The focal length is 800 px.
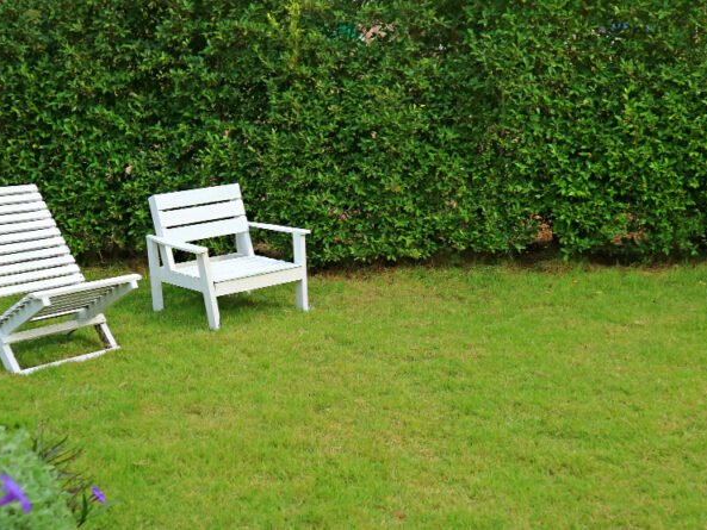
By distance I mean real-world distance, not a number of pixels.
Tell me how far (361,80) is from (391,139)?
55cm

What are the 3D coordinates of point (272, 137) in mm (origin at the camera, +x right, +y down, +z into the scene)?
(-670, -1053, 6589)

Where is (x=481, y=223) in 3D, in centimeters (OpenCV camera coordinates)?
(109, -36, 689)

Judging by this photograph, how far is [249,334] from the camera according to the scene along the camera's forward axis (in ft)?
17.8

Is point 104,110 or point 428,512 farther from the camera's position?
point 104,110

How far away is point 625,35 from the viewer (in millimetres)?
6613

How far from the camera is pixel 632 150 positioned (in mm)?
6552

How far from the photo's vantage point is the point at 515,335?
17.6 feet

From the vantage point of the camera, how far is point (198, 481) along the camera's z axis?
3.40 meters

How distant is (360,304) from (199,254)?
141 cm

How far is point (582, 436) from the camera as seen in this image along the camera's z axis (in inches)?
152

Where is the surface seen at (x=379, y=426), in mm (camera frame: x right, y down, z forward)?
(128, 797, 3945)

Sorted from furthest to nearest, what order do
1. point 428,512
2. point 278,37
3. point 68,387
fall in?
point 278,37
point 68,387
point 428,512

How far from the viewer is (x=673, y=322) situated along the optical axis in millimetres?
5588

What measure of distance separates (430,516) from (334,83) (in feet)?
14.0

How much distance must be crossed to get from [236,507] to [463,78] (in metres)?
4.49

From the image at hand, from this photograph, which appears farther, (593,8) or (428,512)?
(593,8)

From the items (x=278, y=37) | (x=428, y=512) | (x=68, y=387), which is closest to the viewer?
(x=428, y=512)

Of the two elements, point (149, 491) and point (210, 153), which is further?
point (210, 153)

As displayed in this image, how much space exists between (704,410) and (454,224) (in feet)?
10.2

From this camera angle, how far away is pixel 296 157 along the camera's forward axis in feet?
21.8

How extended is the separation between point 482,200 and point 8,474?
5.35 meters

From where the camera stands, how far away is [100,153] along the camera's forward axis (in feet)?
21.9
